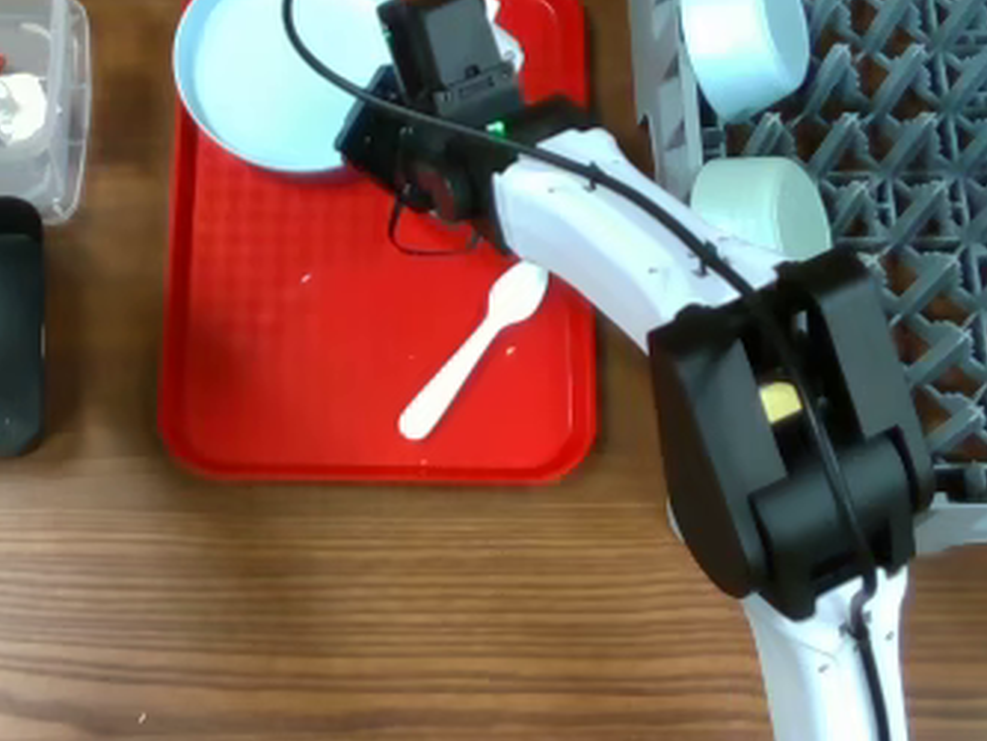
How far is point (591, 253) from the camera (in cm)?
63.7
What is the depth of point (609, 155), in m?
0.670
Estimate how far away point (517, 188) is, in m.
0.680
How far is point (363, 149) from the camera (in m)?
0.869
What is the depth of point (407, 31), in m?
0.760
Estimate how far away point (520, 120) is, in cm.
71.7
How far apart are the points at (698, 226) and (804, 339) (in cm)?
6.9
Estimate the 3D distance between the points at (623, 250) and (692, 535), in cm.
13.0
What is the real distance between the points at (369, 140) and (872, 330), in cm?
40.5
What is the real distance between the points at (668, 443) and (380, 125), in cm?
37.1
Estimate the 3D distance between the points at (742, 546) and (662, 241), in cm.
14.2
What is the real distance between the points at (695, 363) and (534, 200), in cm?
16.9
